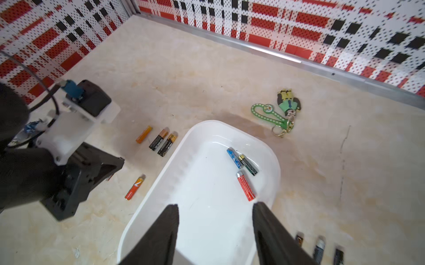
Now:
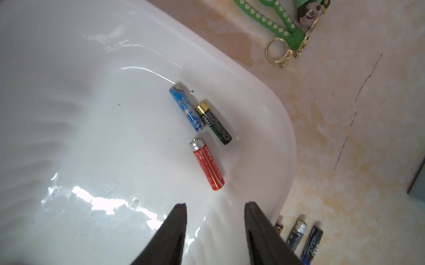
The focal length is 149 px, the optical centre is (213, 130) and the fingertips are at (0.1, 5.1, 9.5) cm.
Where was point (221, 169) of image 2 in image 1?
[253, 189]
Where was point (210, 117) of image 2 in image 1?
[245, 161]
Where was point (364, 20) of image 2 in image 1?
[328, 111]
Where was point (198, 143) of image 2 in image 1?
[239, 174]
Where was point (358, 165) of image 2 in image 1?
[362, 199]
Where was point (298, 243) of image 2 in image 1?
[321, 258]
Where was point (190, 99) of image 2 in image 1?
[235, 153]
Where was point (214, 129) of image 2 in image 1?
[247, 167]
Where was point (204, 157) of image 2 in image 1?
[243, 180]
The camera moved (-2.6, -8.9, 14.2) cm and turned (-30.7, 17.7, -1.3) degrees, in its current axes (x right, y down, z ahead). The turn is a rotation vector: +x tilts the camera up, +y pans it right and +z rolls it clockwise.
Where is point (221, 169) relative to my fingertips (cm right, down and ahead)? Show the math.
In image 1: (253, 189)
Lens distortion: small
Without the rotation = (253, 189) rotated by (30.7, -17.7, 1.3) degrees = (204, 105)
Disparity in y = 105 - 169 = -64 px
Pixels from centre = 105 - 130 = -25 px
Depth = (focal length · move down - pixels from centre · move ahead) / disparity = (149 · (-8.9) - (-25) · 14.2) / (-64) = (-1326.1 - (-355)) / (-64) = -971.1 / (-64) = 15.2 cm
Right of the camera ≈ 0.8 cm
Down from the camera ≈ 3.7 cm
Offset = (right, down, depth) - fingertips = (0.8, 3.7, 15.2) - (0.1, 5.1, 9.5) = (0.7, -1.4, 5.7) cm
Would the fingertips close on that exact spot? no
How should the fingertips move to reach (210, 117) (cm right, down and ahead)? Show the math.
In image 1: (245, 161)
Lens distortion: small, but non-square pixels can throw off triangulation
Depth by eye ≈ 13.3 cm
Right of the camera = (x - centre x) · depth / focal length = (210 - 213) · 13.3 / 149 = -0.3 cm
Down from the camera = (y - centre y) · depth / focal length = (117 - 130) · 13.3 / 149 = -1.2 cm
Offset = (right, down, depth) - fingertips = (-0.3, -1.2, 13.3) - (0.1, 5.1, 9.5) = (-0.4, -6.3, 3.8) cm
Would the fingertips close on that exact spot? no
